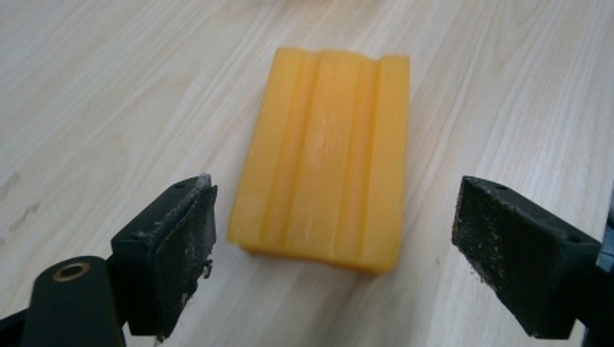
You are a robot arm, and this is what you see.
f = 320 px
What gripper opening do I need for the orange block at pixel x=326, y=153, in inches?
approx. 2.7 in

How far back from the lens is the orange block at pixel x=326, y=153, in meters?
approx. 0.139 m

